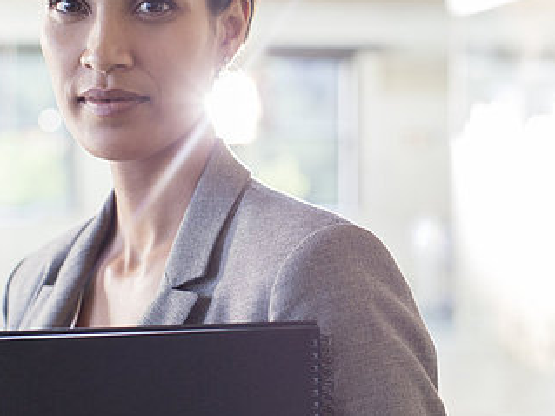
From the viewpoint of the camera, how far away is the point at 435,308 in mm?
8023

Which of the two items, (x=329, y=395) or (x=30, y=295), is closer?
(x=329, y=395)

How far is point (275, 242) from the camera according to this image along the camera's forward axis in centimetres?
73

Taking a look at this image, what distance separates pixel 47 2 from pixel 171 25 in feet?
0.28

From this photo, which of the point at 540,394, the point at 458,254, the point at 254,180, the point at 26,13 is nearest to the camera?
the point at 254,180

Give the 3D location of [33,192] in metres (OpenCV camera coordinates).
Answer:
(-1.79, -0.12, 7.87)

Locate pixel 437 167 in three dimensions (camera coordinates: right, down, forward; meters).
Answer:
(1.26, -0.31, 8.25)

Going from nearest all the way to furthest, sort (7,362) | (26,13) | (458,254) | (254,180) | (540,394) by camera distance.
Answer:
(7,362), (254,180), (540,394), (458,254), (26,13)

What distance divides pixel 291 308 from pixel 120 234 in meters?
0.21

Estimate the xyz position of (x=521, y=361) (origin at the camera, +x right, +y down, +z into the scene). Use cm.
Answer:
(97, 61, 420)

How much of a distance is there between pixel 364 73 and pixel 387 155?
66 centimetres

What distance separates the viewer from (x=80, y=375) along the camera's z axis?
0.68 m

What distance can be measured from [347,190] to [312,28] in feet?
4.28

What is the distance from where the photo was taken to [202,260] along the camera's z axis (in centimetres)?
75

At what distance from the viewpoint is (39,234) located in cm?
788

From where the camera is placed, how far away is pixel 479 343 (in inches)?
185

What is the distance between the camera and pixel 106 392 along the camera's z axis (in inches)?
27.0

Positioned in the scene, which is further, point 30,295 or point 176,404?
point 30,295

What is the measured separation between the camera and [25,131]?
302 inches

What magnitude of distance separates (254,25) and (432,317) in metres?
7.19

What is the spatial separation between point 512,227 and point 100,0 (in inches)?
144

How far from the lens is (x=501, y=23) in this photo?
14.1 ft

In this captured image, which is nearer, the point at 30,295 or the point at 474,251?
the point at 30,295
